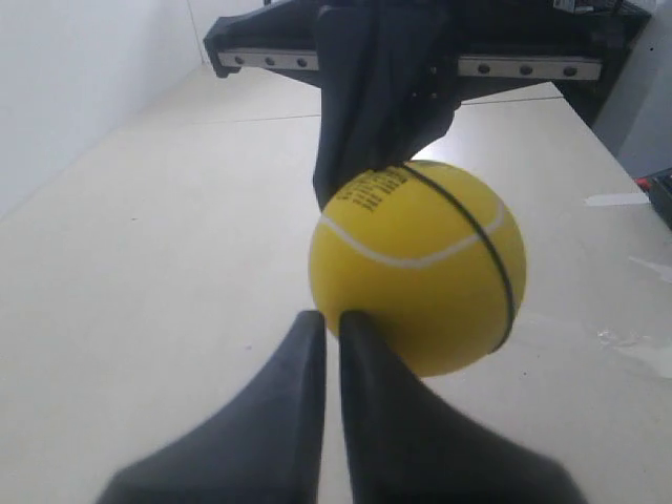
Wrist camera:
[INFO] nearest to cam (pixel (219, 201)|pixel (263, 433)): pixel (263, 433)
[INFO] pixel (632, 84) camera range (millimetres): 1053
[INFO] pixel (228, 267) to pixel (134, 201) straight line (millimetres): 212
[INFO] nearest pick (pixel (659, 42), pixel (228, 267)): pixel (228, 267)
[INFO] pixel (30, 362) camera depth (millimetres): 401
[INFO] d(pixel (30, 362), pixel (263, 433)) (millimetres): 410
